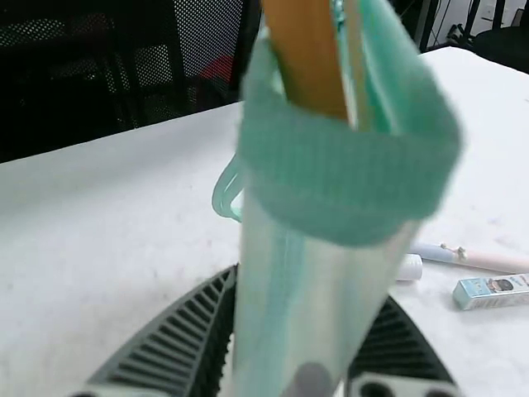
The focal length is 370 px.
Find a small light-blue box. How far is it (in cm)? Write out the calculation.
Location: (492, 291)
Edge pixels: (490, 278), (492, 307)
Size in pixels = √((492 − 490)² + (307 − 278)²) = 29 px
Actual size ≈ 2.0 cm
Distance from the camera = focal length × actual size / size in pixels = 370 × 2.0 / 29 = 25.5 cm
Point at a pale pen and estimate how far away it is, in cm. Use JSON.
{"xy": [463, 257], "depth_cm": 29.6}
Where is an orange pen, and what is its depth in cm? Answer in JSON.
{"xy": [306, 58], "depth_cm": 6.5}
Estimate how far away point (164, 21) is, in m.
0.54
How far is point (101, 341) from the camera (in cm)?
25.1
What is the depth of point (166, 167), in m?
0.40
